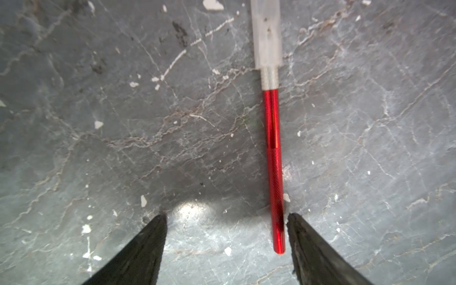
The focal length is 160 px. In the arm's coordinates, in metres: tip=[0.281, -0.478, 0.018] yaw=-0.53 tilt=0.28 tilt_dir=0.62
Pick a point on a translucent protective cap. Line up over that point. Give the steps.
Translucent protective cap: pixel (268, 26)
Going straight down, the gripper lands at: (227, 224)
Offset right in the image: about 0.019 m
Offset up in the image: about 0.099 m
Image right, in the arm's axes = (cos(yaw), sin(yaw)) = (cos(-0.53), sin(-0.53)) = (0.863, -0.506)
Image up, in the arm's axes = (-sin(yaw), cos(yaw)) = (0.506, 0.863)
Move = offset right * image right + offset up * image up = 0.019 * (0.863, -0.506) + 0.099 * (0.506, 0.863) = (0.066, 0.076) m
Goal = tip + move = (0.281, -0.478) + (0.066, 0.076) = (0.347, -0.402) m
Length of the move = sqrt(0.066^2 + 0.076^2) = 0.101 m
Lined up already (within 0.02 m)? 0.101 >= 0.02, so no
